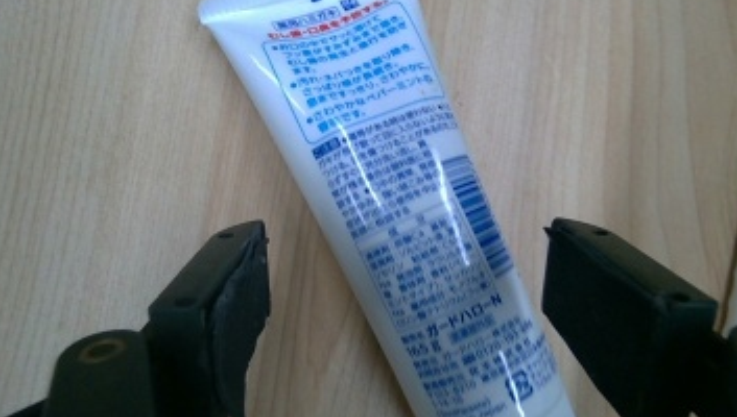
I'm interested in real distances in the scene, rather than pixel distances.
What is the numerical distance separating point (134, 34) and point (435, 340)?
0.12 meters

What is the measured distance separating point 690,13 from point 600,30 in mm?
39

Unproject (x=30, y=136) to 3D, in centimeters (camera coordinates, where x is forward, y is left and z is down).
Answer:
(12.1, 9.0, -1.9)

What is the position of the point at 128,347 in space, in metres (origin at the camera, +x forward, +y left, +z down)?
(0.063, 0.034, 0.020)

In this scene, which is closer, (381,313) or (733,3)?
(381,313)

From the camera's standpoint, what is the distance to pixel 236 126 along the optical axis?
0.432ft

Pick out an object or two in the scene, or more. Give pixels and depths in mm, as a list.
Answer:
- white toothpaste tube (387, 194): 112 mm
- wooden table (53, 124): 122 mm

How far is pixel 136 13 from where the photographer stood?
0.13m

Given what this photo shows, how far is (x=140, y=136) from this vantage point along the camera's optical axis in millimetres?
126

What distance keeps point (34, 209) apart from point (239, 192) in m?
0.05

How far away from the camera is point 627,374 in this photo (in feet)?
0.24

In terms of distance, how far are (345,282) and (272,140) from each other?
0.05m

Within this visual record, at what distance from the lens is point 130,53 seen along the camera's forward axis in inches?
4.98

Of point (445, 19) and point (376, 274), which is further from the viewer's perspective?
point (445, 19)

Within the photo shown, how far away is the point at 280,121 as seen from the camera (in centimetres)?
11.9

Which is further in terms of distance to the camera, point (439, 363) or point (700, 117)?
point (700, 117)

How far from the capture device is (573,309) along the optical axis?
0.09 m

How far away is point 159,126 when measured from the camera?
0.418ft
